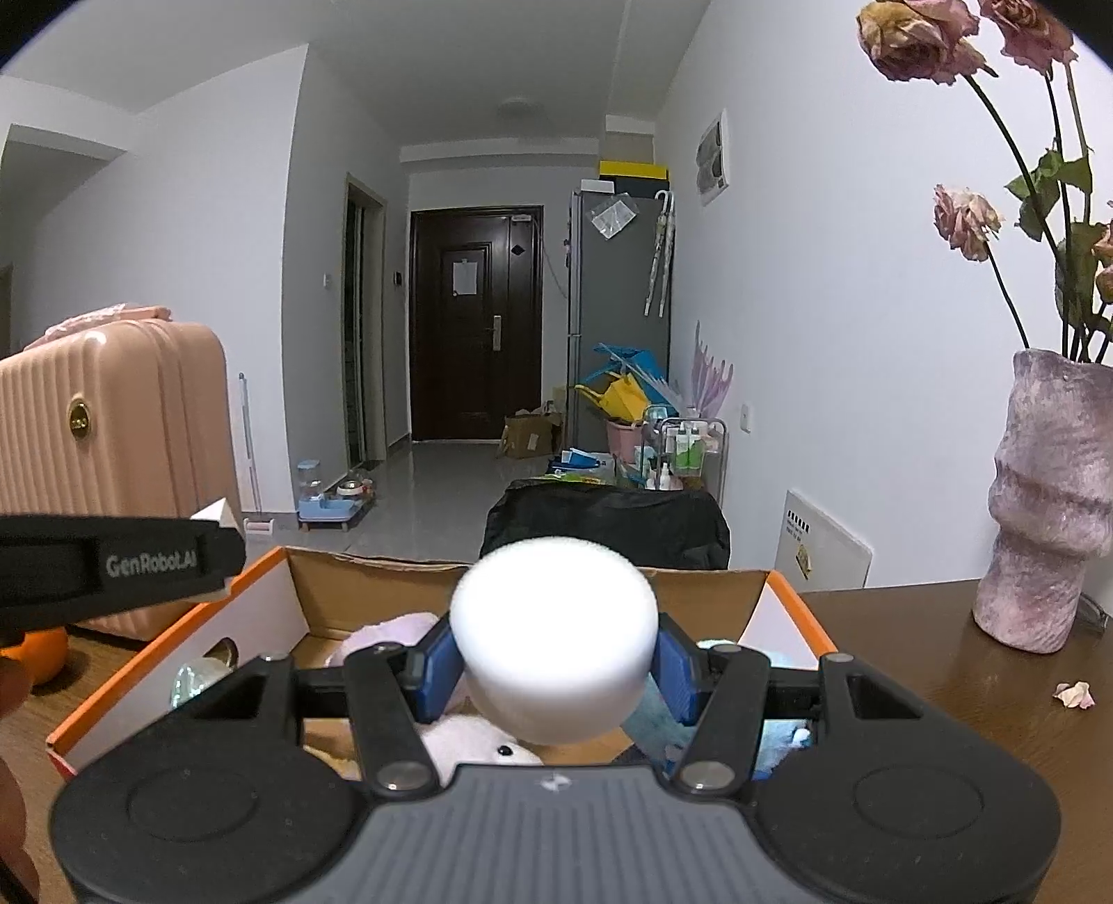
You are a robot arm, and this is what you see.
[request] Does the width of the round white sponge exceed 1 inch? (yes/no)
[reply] yes
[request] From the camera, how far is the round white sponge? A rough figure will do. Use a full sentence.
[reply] Along the camera's viewing axis, the round white sponge is 5 inches out.
